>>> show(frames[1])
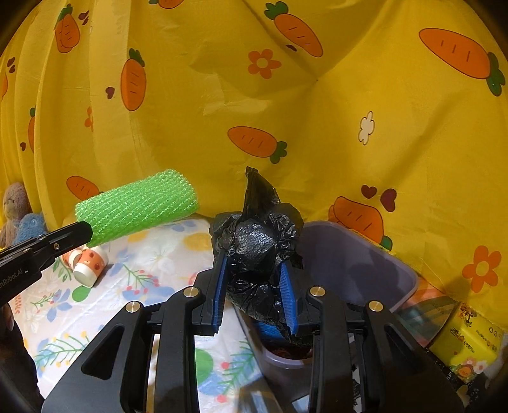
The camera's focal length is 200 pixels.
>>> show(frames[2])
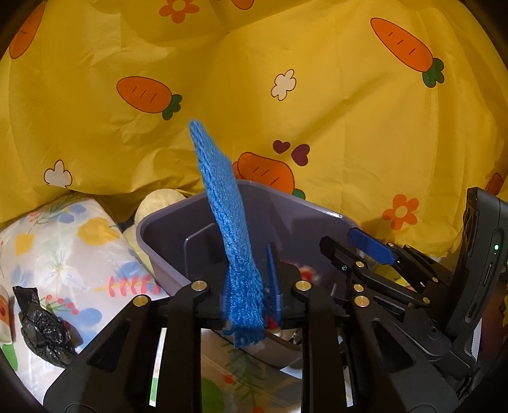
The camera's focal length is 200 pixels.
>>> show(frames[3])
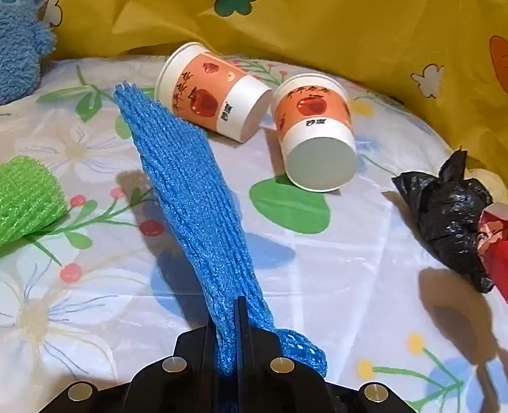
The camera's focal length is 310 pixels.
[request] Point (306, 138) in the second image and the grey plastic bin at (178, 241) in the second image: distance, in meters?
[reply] 0.30 meters
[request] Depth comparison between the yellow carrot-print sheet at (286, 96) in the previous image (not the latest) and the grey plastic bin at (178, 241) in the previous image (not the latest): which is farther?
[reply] the yellow carrot-print sheet
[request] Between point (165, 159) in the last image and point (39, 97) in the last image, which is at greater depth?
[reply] point (39, 97) in the last image
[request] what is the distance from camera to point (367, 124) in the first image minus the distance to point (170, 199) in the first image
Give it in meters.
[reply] 0.15 meters
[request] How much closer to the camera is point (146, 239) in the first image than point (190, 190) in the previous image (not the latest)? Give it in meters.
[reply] 0.10 meters
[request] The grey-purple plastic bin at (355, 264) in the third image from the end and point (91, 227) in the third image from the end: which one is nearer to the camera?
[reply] point (91, 227) in the third image from the end
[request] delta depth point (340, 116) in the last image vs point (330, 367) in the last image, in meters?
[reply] 0.08 meters
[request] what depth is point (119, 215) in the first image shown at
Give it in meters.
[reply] 0.14 meters
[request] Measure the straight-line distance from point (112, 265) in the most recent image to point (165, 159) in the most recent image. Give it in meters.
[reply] 0.06 meters
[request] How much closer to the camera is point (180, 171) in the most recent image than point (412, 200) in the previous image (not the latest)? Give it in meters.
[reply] 0.17 meters
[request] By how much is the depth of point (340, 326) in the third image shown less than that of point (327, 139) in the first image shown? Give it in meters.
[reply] 0.31 meters
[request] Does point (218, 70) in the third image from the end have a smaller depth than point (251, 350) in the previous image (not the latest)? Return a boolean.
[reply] false
